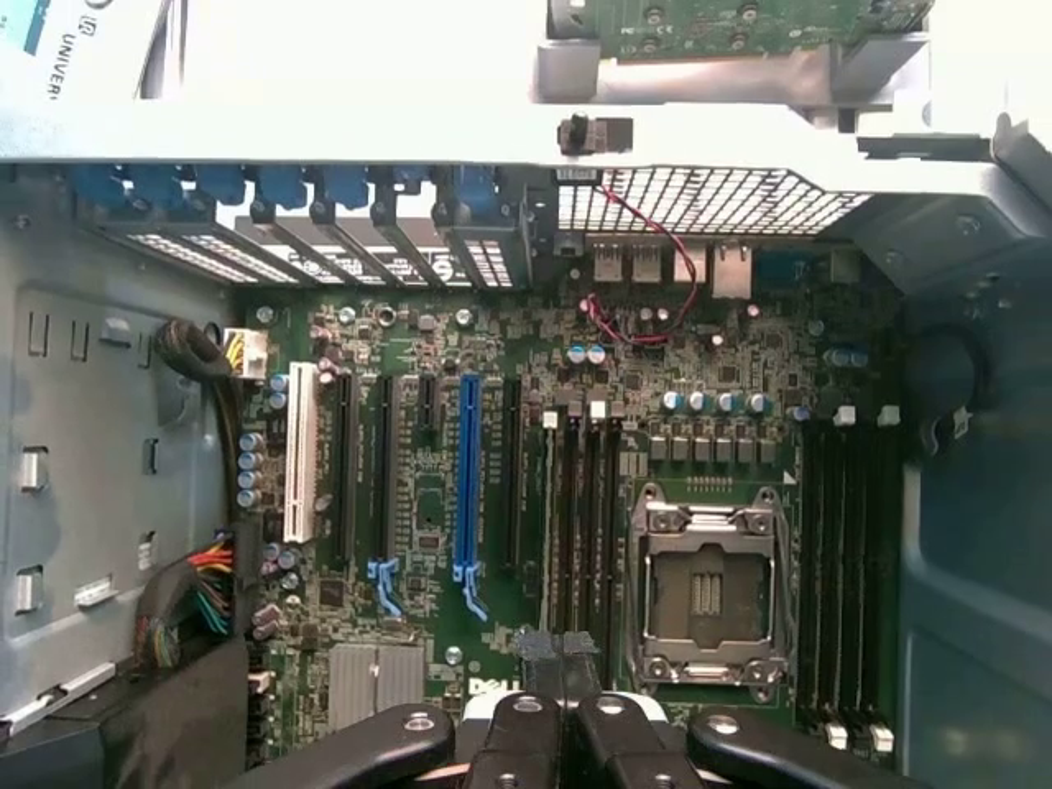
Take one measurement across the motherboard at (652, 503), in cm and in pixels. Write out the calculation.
Actual size ≈ 31.6 cm
Edge pixels: (244, 507), (893, 502)
Apparent size = √((893 − 244)² + (507 − 502)²) = 649 px
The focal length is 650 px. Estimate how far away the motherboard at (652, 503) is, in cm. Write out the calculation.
Distance = focal length × actual size ÷ apparent size = 650 × 31.6 ÷ 649 = 31.6 cm
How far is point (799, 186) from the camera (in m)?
0.218
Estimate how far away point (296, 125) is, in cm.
17.1
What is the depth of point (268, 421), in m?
0.322
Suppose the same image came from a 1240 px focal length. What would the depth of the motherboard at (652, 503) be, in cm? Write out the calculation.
Distance = focal length × actual size ÷ apparent size = 1240 × 31.6 ÷ 649 = 60.4 cm
